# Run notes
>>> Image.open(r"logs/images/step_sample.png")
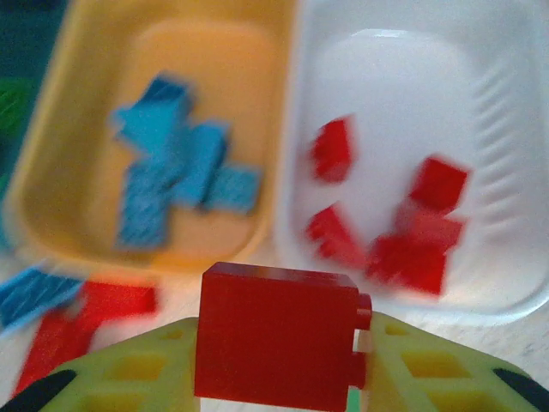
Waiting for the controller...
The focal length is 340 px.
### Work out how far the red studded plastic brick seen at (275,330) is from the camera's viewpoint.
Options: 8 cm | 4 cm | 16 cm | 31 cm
8 cm

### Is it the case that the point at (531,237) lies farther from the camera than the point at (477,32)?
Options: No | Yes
No

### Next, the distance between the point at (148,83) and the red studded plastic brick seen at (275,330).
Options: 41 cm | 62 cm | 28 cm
28 cm

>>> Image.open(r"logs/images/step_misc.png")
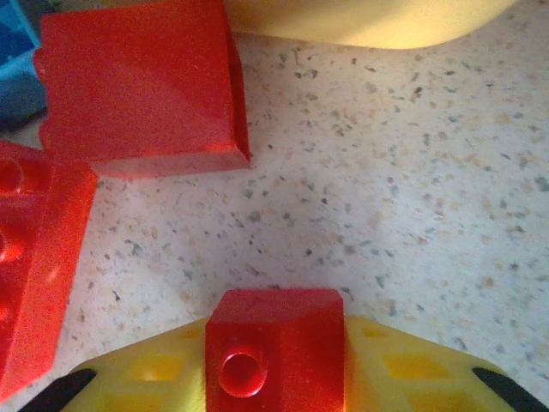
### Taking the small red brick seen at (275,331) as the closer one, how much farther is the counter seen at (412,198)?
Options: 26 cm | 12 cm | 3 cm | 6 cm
3 cm

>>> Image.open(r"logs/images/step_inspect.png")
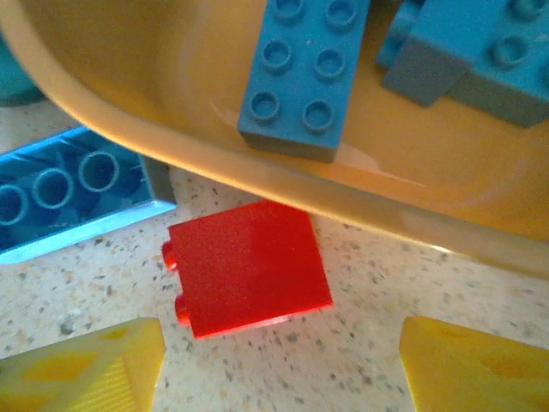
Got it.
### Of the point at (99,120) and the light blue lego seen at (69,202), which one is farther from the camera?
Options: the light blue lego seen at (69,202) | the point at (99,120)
the light blue lego seen at (69,202)

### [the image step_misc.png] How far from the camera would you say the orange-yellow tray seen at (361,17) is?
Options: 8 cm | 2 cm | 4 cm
8 cm

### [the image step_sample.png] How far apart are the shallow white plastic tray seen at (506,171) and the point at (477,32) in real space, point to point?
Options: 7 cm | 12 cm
12 cm

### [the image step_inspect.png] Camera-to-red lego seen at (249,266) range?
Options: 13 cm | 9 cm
9 cm

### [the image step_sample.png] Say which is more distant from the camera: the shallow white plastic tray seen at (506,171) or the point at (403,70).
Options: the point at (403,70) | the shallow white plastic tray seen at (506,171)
the point at (403,70)

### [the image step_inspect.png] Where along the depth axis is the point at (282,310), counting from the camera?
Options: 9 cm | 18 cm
9 cm

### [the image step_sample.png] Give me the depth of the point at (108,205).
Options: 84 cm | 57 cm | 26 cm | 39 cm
26 cm

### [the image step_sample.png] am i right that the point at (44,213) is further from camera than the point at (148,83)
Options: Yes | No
No

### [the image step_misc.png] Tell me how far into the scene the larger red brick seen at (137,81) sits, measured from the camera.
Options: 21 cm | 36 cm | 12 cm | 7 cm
7 cm

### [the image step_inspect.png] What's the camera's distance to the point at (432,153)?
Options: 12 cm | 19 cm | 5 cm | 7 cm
12 cm

